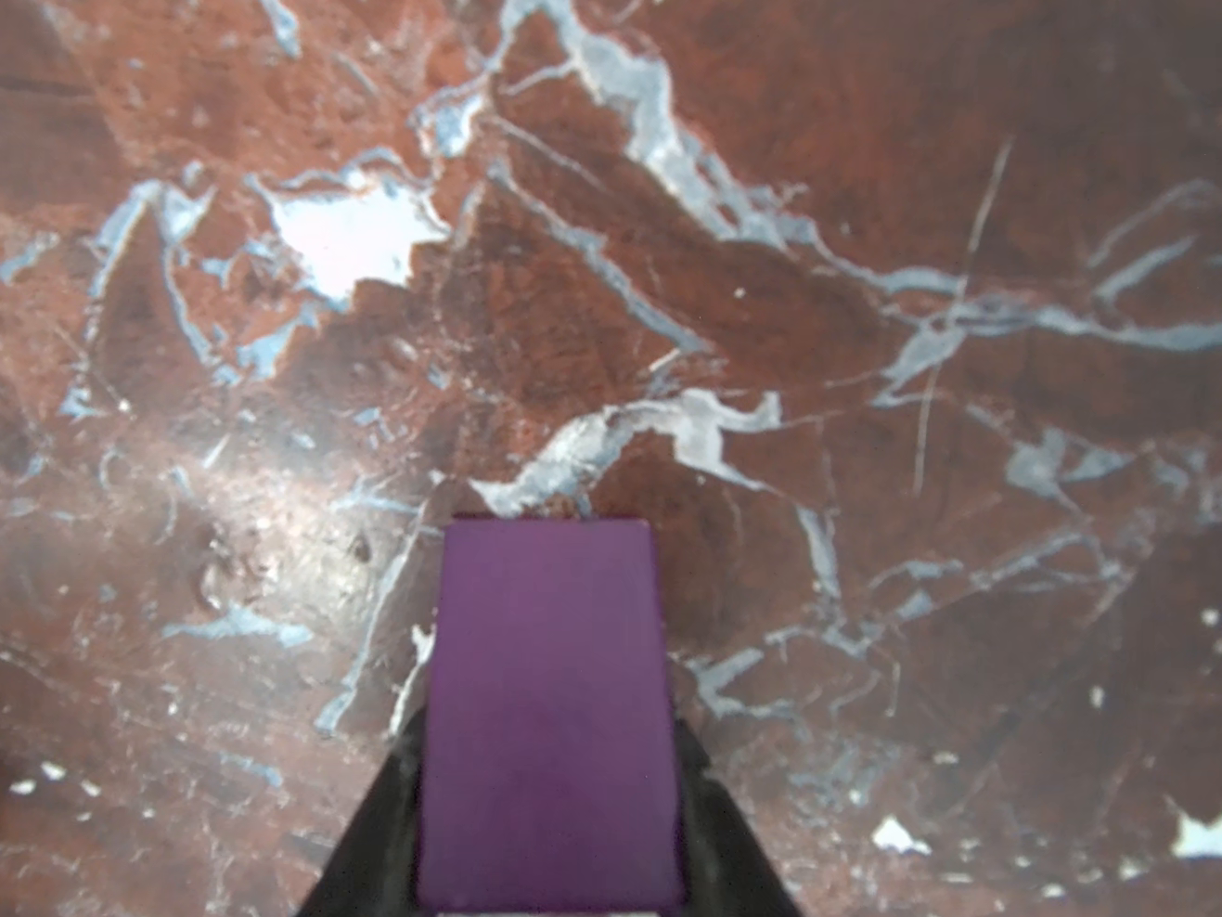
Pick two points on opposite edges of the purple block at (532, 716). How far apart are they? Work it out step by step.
Physical size ≈ 3.0 cm
Endpoints: (427, 716), (671, 716)
Size in pixels = 671 - 427 = 244 px
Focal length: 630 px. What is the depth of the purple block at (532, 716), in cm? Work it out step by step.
Depth = focal length × physical size / size in pixels = 630 × 3.0 / 244 = 7.7 cm
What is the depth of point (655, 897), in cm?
7.1
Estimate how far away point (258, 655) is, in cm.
9.5
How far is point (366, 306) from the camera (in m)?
0.083
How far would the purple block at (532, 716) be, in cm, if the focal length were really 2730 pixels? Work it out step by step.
Depth = focal length × physical size / size in pixels = 2730 × 3.0 / 244 = 33.6 cm
